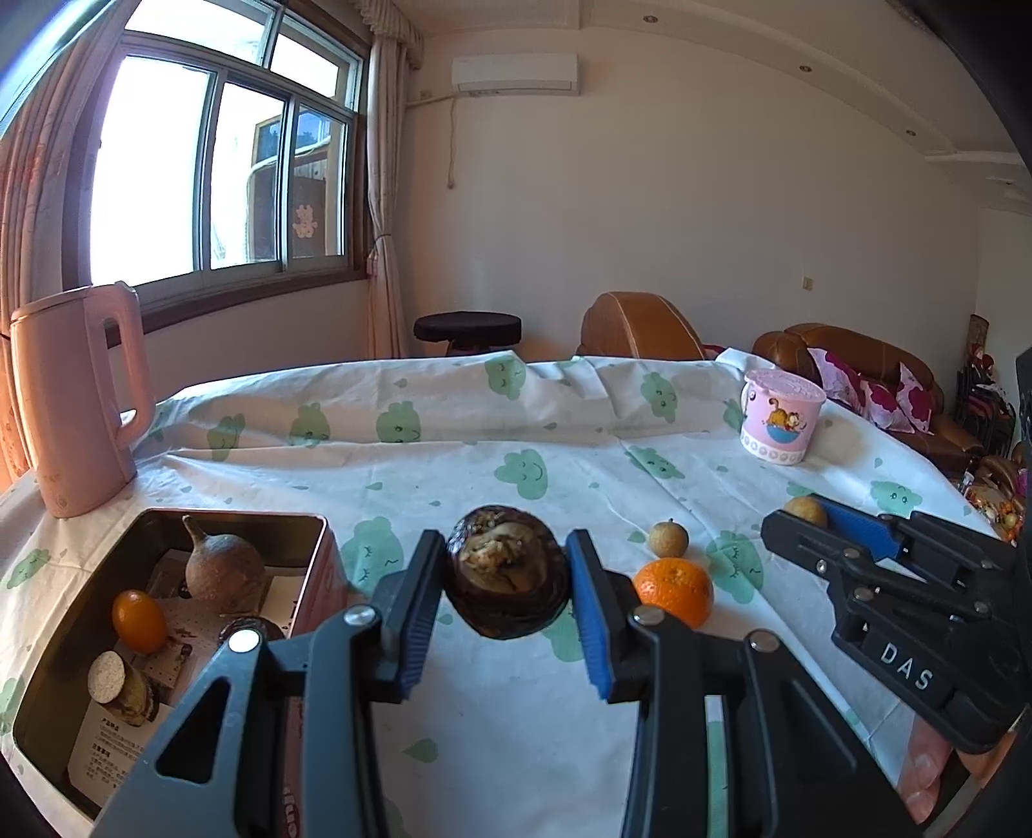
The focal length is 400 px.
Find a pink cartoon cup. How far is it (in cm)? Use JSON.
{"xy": [782, 403], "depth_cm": 33.1}
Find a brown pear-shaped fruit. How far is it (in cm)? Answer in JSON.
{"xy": [224, 568], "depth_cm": 15.8}
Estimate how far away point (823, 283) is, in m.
1.977
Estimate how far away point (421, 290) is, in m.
2.428
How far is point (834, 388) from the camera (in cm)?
160.3
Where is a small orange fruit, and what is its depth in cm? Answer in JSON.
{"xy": [678, 586], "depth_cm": 17.4}
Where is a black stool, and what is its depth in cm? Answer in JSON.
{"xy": [471, 332], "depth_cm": 198.9}
